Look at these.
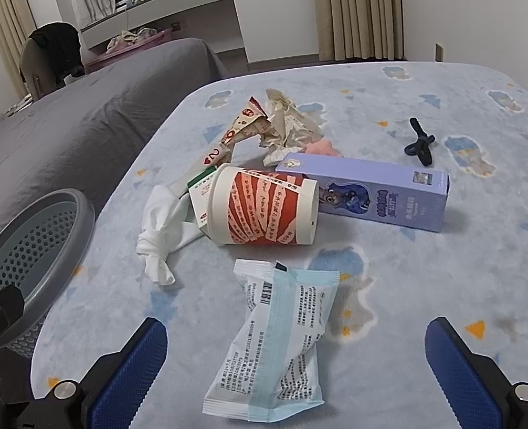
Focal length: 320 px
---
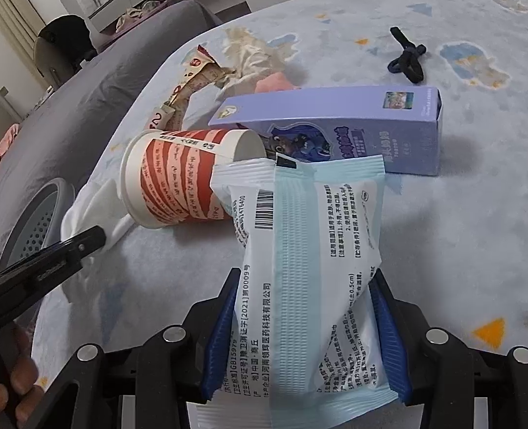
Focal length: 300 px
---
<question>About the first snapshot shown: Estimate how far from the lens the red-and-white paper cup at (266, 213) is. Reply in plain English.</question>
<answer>Looking through the camera, the red-and-white paper cup at (266, 213) is about 24.6 centimeters away.</answer>
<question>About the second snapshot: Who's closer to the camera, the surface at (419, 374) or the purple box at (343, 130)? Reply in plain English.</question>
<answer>Between the surface at (419, 374) and the purple box at (343, 130), the one closer to the camera is the surface at (419, 374).</answer>
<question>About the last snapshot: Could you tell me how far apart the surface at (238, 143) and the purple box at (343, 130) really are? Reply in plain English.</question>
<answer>The Euclidean distance from the surface at (238, 143) to the purple box at (343, 130) measures 5.9 centimeters.</answer>
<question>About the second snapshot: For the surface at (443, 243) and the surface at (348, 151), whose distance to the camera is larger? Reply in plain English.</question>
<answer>Of the surface at (443, 243) and the surface at (348, 151), the more distant from the viewpoint is the surface at (348, 151).</answer>
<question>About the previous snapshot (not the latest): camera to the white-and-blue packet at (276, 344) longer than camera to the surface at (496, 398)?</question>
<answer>Yes.</answer>
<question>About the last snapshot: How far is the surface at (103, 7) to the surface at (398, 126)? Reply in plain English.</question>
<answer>Going straight from the surface at (103, 7) to the surface at (398, 126) covers 300.4 centimeters.</answer>
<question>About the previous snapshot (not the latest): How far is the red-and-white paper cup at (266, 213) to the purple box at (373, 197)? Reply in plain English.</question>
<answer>The distance separating the red-and-white paper cup at (266, 213) and the purple box at (373, 197) is roughly 9.3 centimeters.</answer>
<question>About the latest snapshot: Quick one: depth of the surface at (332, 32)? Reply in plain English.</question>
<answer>The surface at (332, 32) is at a depth of 31.8 centimeters.</answer>
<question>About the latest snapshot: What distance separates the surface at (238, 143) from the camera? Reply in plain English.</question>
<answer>The distance between the camera and the surface at (238, 143) comes out to 16.4 centimeters.</answer>
